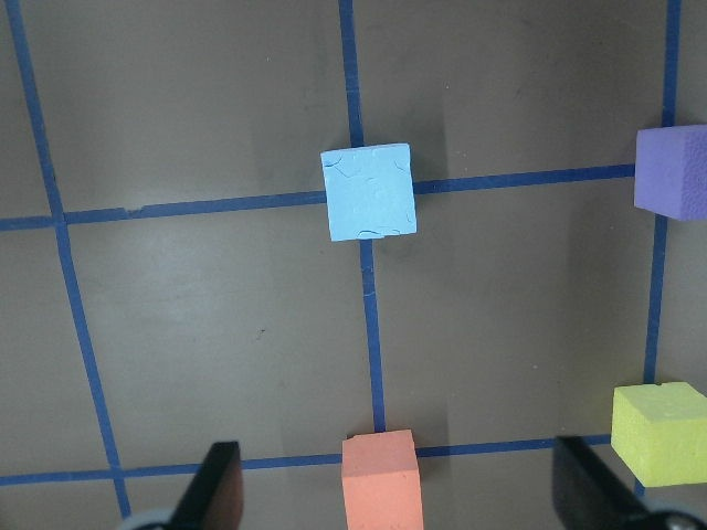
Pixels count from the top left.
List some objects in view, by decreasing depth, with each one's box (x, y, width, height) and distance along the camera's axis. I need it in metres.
orange block: [341, 430, 82, 100], 0.404 m
yellow block: [611, 382, 96, 105], 0.393 m
purple block: [634, 125, 73, 96], 0.352 m
blue block: [321, 144, 95, 97], 0.347 m

